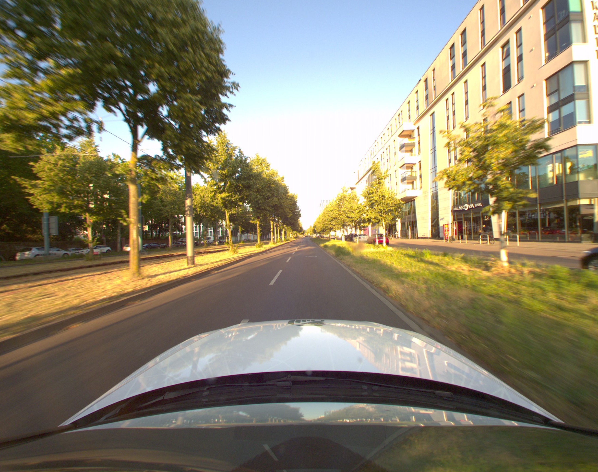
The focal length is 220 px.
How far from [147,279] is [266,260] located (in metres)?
7.72

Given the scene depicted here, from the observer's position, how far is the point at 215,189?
55.2 ft

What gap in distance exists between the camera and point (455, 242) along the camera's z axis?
80.0 ft

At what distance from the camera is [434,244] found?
2416 centimetres

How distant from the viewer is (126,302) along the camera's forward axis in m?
5.18

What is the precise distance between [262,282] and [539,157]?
9.50 m

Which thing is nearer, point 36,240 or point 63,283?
point 63,283

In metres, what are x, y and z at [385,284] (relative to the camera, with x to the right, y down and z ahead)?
(2.22, 1.32, 6.02)

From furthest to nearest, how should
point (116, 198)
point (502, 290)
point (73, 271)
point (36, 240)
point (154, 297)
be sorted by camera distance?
point (36, 240) > point (116, 198) > point (73, 271) > point (154, 297) > point (502, 290)

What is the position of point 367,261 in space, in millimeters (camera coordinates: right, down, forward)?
(3053, 1273, 10553)

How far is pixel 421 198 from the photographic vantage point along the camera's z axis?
36.9 m

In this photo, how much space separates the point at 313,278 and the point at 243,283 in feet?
7.88

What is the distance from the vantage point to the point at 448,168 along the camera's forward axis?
7450 mm

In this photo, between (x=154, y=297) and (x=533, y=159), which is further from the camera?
(x=533, y=159)

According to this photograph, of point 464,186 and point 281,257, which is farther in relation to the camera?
point 281,257

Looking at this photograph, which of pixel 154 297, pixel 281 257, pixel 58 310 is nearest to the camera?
pixel 58 310

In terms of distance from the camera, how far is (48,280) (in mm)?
8649

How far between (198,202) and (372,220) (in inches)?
1140

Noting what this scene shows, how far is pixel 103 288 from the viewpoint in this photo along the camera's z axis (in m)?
6.49

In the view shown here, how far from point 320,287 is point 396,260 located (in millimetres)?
5769

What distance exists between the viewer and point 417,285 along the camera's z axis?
5662 mm

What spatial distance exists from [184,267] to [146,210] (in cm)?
3598

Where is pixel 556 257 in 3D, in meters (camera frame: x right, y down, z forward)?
(12.28, 1.08, 10.85)
